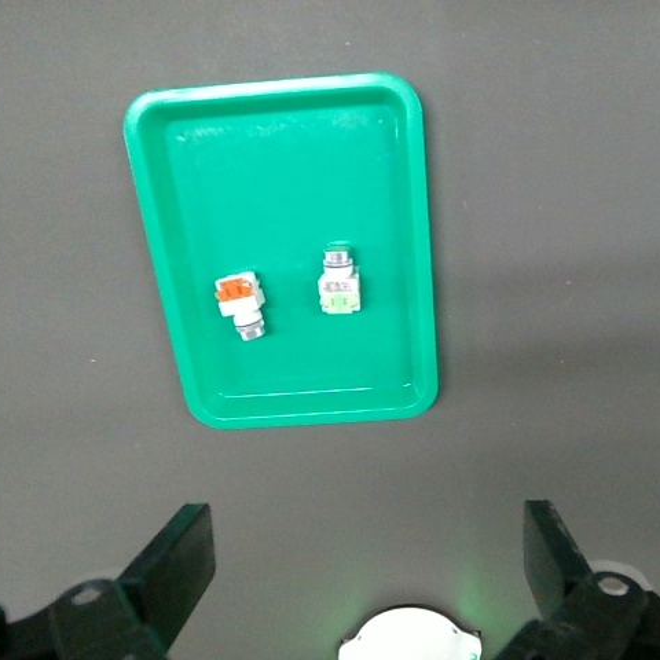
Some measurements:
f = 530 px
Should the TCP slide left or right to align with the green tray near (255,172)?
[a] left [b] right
[a]
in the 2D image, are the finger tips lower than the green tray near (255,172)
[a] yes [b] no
[a]
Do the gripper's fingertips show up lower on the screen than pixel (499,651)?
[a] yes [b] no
[b]
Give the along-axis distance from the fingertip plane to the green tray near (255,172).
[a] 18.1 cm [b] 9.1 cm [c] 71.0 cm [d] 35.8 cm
[d]
